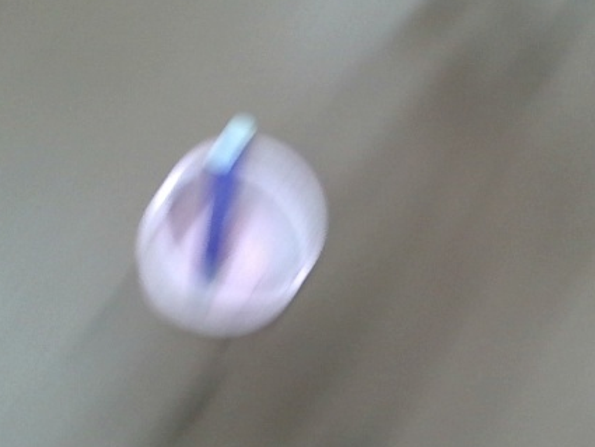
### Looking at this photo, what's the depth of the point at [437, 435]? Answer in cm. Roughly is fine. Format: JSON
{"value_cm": 41}

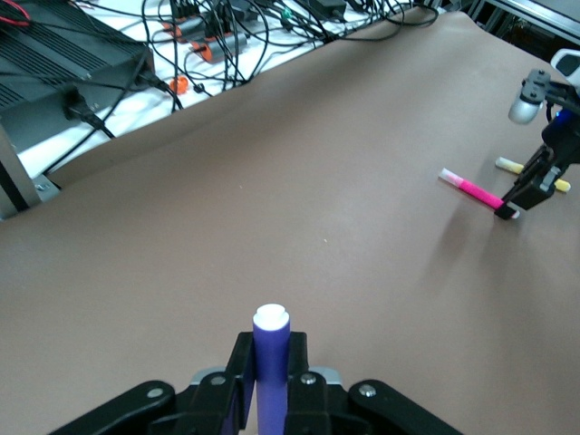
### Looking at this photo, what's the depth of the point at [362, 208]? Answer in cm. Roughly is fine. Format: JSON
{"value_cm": 48}

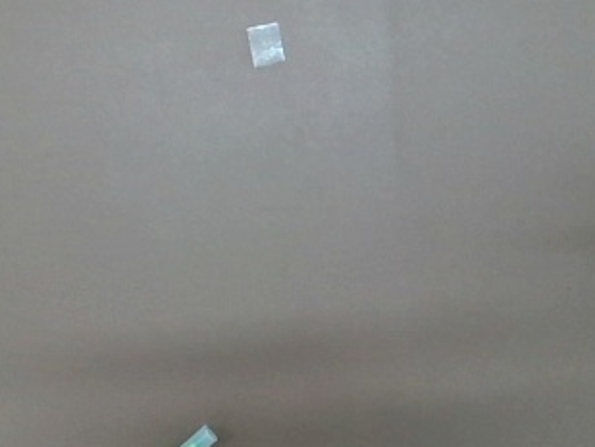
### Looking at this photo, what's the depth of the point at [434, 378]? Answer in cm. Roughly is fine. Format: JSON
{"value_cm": 59}

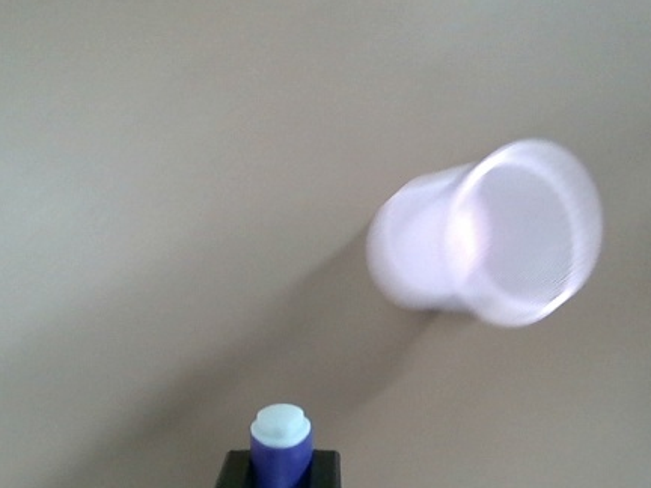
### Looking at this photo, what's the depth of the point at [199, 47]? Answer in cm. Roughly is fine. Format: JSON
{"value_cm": 35}

